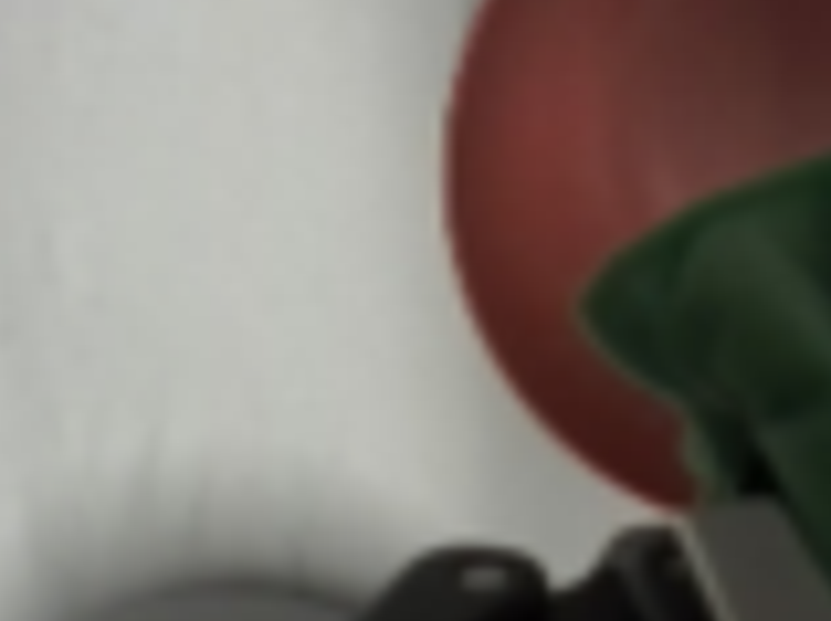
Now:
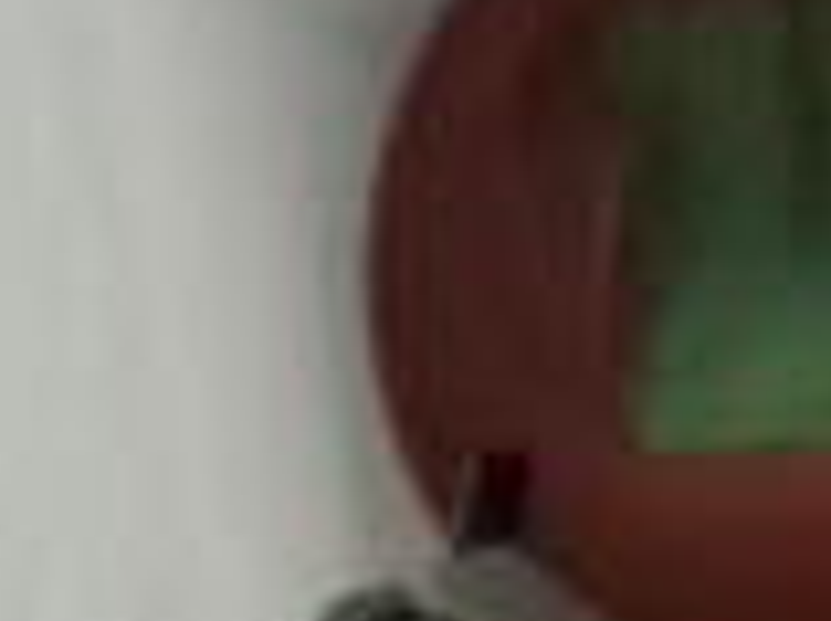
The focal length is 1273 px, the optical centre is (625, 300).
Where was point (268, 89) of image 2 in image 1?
[378, 1]
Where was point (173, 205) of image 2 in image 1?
[297, 89]
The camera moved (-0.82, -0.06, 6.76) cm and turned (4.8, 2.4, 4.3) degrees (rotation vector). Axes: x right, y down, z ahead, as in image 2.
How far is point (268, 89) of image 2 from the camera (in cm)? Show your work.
In image 1: (378, 1)
Lens distortion: small
Corrected for the turn = (378, 1) rotated by (-4.8, -2.4, -4.3) degrees = (309, 130)
Parallax in x = 309 - 268 = 41 px
Pixels from centre = 309 - 625 = -316 px
Depth = (focal length * move right - pixels from centre * move ahead) / parallax = (1273 * (-0.82) - (-316) * 6.76) / 41 = (-1043.86 - (-2136.16)) / 41 = 1092.3 / 41 = 26.6 cm
